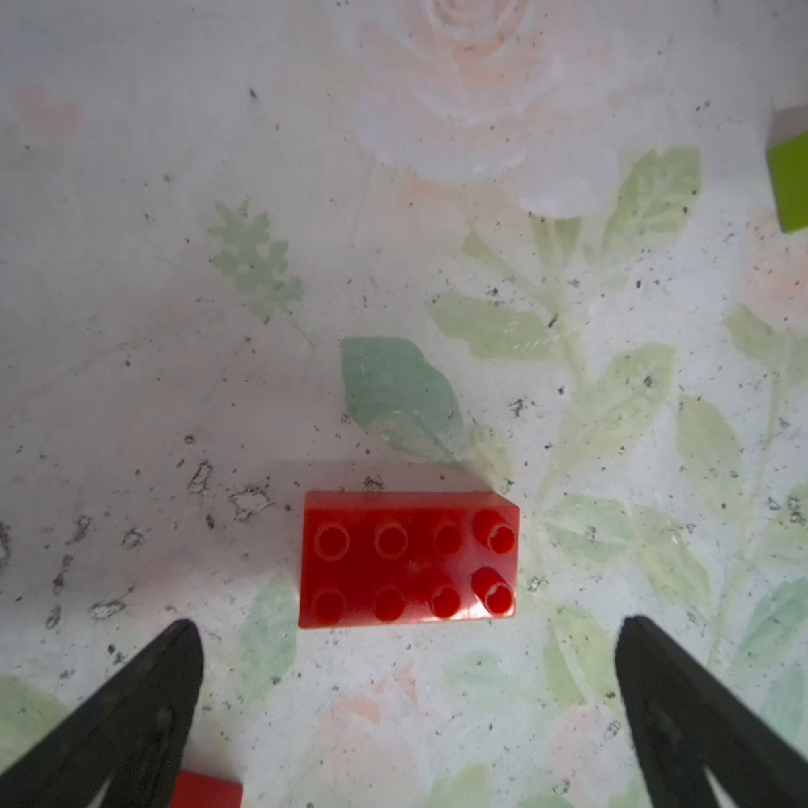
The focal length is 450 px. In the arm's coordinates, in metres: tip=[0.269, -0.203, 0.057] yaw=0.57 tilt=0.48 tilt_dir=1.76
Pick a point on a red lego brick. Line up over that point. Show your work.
Red lego brick: at (405, 557)
Spot straight below the gripper: (394, 579)
Error right in the image: about 0.004 m
Error up in the image: about 0.006 m
Image right, in the arm's axes = (cos(yaw), sin(yaw)) = (cos(0.57), sin(0.57)) = (0.842, 0.540)
Image up, in the arm's axes = (-sin(yaw), cos(yaw)) = (-0.540, 0.842)
Move = error right * image right + error up * image up = 0.004 * (0.842, 0.540) + 0.006 * (-0.540, 0.842) = (0.000, 0.007) m
Target = tip + move = (0.269, -0.203) + (0.000, 0.007) = (0.269, -0.196) m
Distance to move = sqrt(0.000^2 + 0.007^2) = 0.007 m
Lined up before moving (within 0.02 m)? 0.007 < 0.02, so yes
